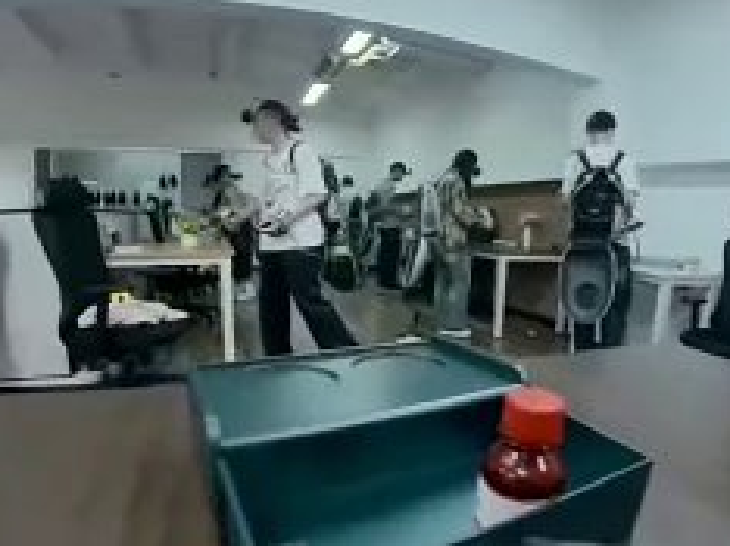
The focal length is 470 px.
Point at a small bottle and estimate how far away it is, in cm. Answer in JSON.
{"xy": [522, 469], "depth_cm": 23.2}
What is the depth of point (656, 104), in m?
2.98
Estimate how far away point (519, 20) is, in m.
2.88
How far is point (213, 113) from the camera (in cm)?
484.3
